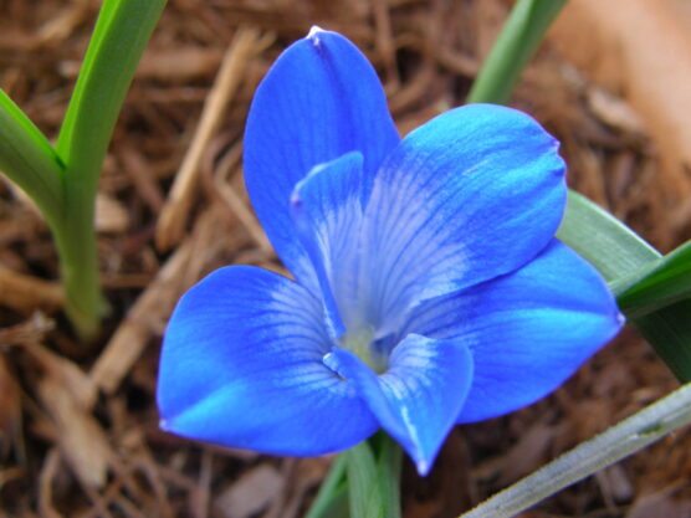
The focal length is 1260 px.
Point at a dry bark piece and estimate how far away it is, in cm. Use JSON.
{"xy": [205, 132], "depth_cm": 17.0}
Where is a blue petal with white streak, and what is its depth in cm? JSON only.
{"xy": [311, 131], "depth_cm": 11.6}
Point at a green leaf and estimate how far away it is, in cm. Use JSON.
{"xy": [603, 239], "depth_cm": 12.5}
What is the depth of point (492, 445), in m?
0.156
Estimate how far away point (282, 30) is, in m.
0.183
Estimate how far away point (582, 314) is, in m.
0.109
